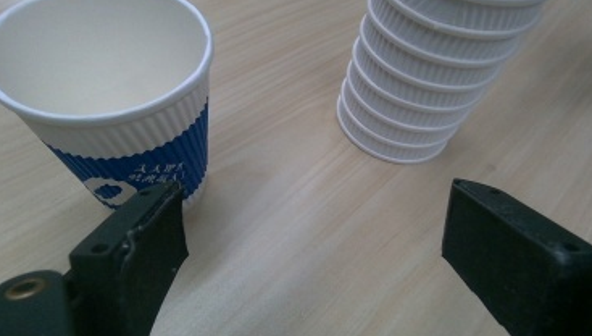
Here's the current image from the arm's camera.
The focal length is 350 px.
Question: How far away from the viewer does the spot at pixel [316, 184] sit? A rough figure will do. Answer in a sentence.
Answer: The spot at pixel [316, 184] appears at a camera distance of 210 mm.

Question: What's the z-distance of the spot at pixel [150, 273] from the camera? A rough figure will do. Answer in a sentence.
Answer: The spot at pixel [150, 273] is at a depth of 74 mm.

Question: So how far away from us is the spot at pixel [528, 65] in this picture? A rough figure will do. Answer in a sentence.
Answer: From the lens, the spot at pixel [528, 65] is about 309 mm away.

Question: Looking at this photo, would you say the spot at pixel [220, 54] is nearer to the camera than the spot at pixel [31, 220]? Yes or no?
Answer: No.

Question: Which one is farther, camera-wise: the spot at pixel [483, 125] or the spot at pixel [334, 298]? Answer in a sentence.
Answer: Of the spot at pixel [483, 125] and the spot at pixel [334, 298], the more distant from the viewpoint is the spot at pixel [483, 125].

